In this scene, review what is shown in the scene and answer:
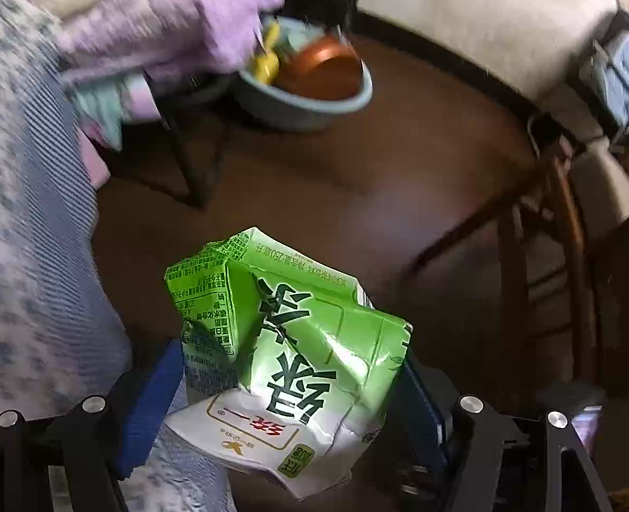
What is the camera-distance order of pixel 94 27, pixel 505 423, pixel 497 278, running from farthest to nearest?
pixel 497 278, pixel 94 27, pixel 505 423

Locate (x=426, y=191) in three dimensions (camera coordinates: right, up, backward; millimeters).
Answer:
(310, 175, -843)

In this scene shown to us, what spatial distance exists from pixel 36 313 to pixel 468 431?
0.770 feet

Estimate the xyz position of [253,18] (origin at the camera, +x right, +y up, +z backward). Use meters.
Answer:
(-0.075, 0.328, -0.356)

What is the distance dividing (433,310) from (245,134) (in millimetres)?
609

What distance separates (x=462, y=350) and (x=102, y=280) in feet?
2.58

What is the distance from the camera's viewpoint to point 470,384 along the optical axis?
0.66 metres

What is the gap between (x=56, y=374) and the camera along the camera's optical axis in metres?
0.14

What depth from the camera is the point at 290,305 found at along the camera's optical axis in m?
0.09

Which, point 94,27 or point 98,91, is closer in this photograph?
point 94,27

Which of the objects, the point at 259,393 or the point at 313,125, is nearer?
the point at 259,393

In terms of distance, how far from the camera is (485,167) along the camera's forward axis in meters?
0.99

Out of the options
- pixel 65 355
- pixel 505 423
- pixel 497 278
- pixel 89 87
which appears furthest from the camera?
pixel 497 278

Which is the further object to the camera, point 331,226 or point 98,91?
point 331,226

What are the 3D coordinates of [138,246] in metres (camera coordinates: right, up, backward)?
(-0.339, 0.019, -0.565)

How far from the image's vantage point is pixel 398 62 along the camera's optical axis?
111.6 cm

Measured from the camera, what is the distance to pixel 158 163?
2.115ft

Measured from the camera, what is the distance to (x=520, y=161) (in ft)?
3.63

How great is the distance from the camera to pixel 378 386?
9.1 centimetres

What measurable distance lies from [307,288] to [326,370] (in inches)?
0.98

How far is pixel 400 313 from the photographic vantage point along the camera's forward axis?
0.67 meters

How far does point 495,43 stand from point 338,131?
920 millimetres

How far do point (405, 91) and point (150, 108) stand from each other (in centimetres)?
95.1
